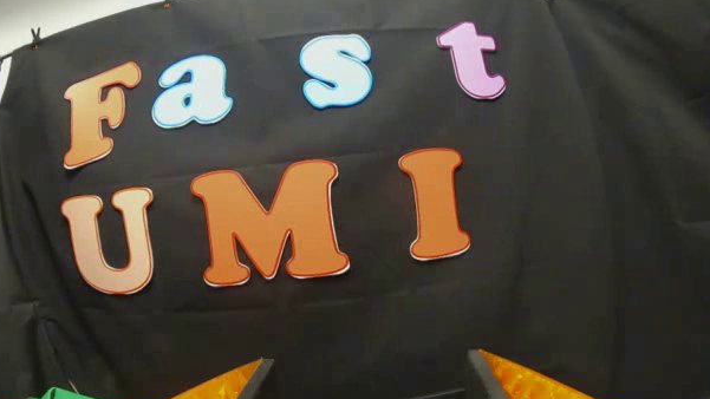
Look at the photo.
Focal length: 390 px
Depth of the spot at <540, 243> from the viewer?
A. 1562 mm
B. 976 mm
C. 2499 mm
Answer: B
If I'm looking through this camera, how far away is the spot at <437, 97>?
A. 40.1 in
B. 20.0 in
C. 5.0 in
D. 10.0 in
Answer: A
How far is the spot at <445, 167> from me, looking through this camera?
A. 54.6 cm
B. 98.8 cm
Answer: B
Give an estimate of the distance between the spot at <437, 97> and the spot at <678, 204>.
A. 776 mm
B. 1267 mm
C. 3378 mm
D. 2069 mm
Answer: A
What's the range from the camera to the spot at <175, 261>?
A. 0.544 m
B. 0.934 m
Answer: B
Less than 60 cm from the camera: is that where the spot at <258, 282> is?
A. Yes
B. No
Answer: B
